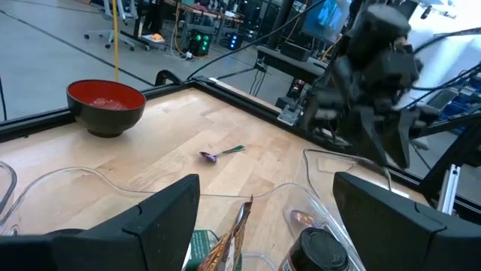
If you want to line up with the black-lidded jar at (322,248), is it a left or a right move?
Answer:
right
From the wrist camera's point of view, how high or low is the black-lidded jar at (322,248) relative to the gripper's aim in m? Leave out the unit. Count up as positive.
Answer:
-0.099
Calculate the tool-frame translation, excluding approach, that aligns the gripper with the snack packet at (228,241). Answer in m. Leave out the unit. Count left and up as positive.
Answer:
(+0.020, -0.072)
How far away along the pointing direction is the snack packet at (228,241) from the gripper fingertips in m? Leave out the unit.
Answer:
0.040
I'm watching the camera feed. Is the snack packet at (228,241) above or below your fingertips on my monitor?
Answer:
below
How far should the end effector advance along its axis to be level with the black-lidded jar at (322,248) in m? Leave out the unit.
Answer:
0.061
